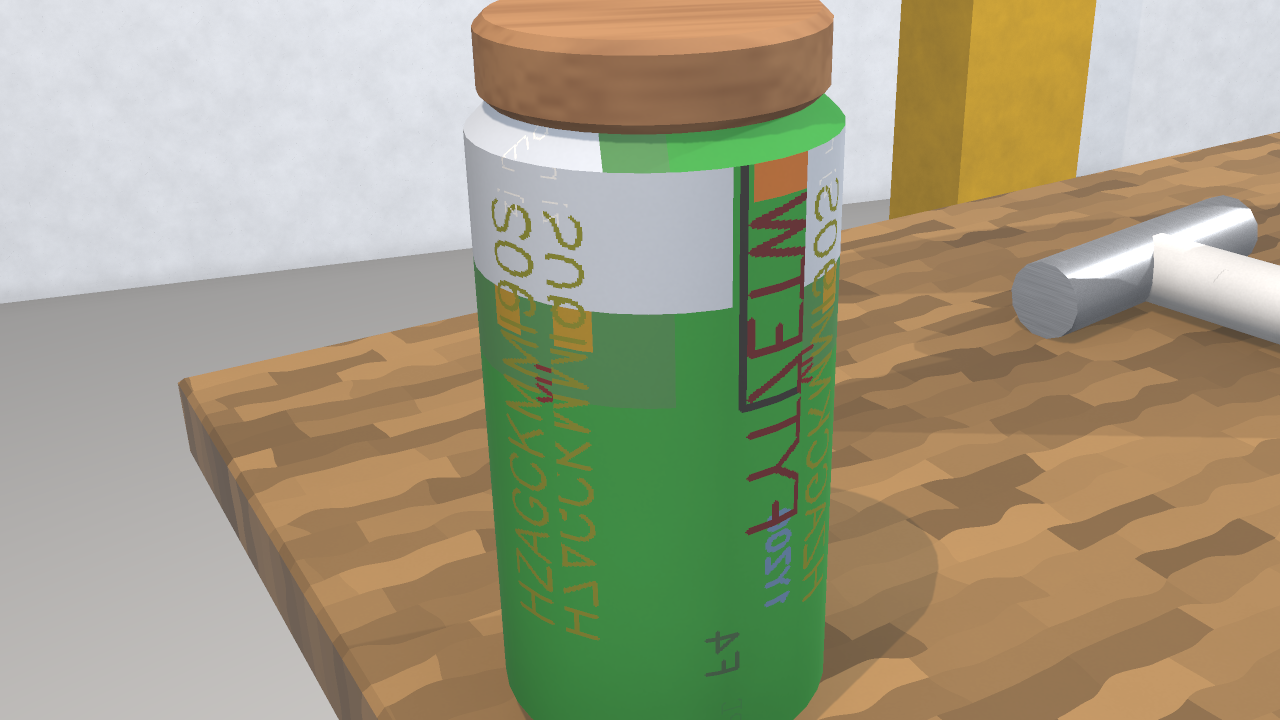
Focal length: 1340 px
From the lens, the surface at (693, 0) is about twenty-four centimetres away.
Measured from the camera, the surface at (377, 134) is two hundred sixty-eight centimetres away.
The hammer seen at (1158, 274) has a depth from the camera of forty-six centimetres.
